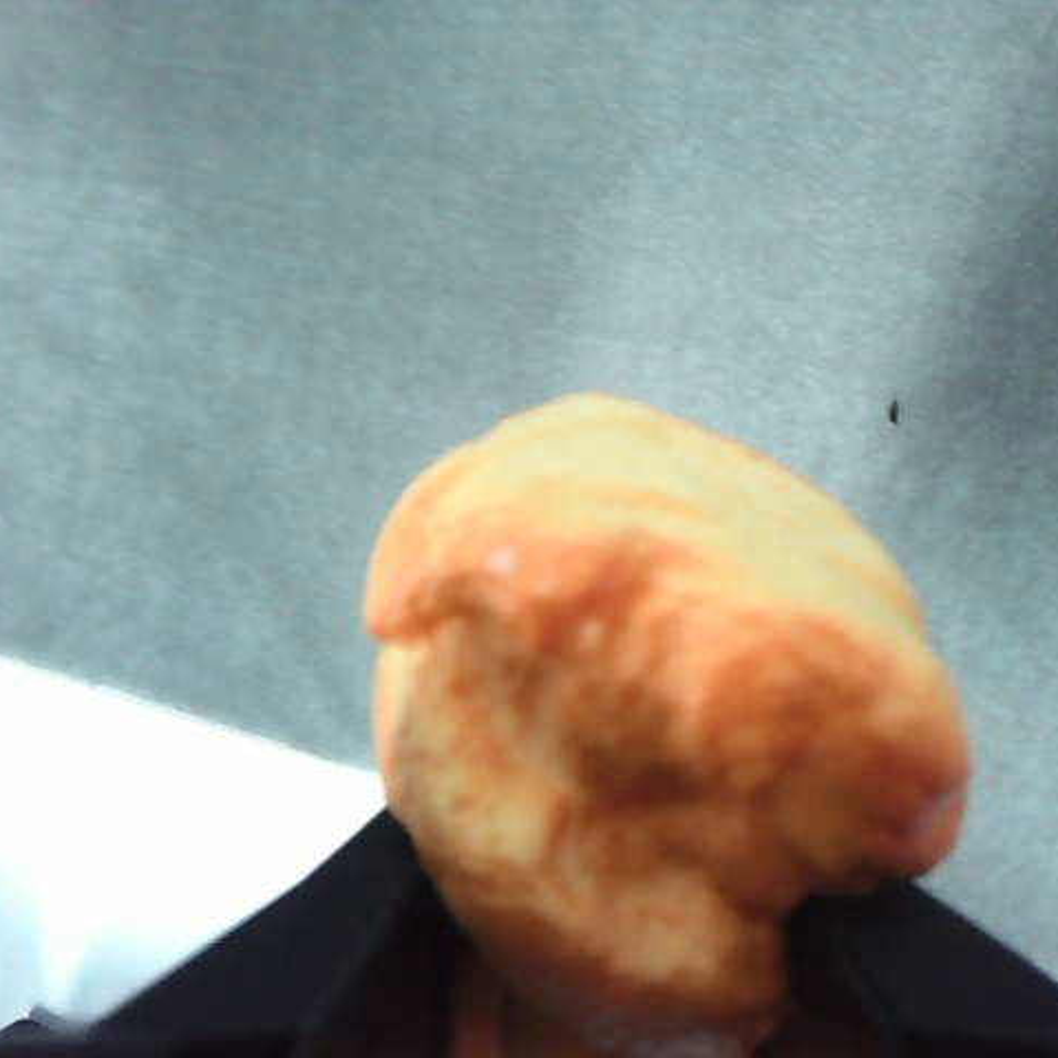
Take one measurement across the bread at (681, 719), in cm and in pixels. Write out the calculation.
True span ≈ 4.6 cm
Edge pixels: (390, 800), (931, 651)
Apparent span = √((931 - 390)² + (800 - 651)²) = 561 px
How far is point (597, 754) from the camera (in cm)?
7.4
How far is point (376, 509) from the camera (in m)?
0.293
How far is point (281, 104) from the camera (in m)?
0.289
